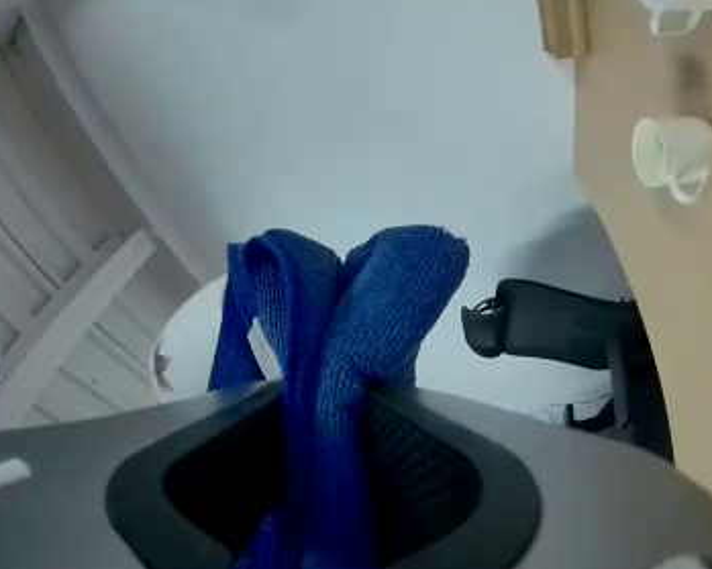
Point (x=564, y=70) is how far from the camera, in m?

0.589 m

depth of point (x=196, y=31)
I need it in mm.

670 mm

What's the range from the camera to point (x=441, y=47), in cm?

62.6 cm

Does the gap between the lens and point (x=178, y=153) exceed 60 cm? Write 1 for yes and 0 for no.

1

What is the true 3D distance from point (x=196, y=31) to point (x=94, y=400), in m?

1.848 m

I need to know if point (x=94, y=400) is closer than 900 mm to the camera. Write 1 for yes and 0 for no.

0

